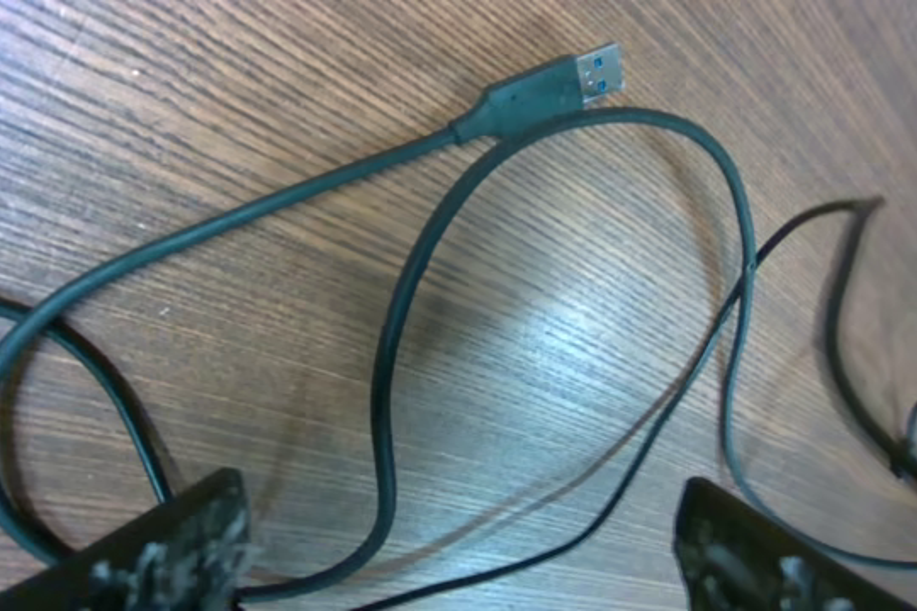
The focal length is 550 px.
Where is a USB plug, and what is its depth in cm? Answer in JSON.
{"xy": [549, 92], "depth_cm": 14.8}
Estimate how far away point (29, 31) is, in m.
0.105
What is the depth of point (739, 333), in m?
0.230
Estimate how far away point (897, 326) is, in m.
0.295
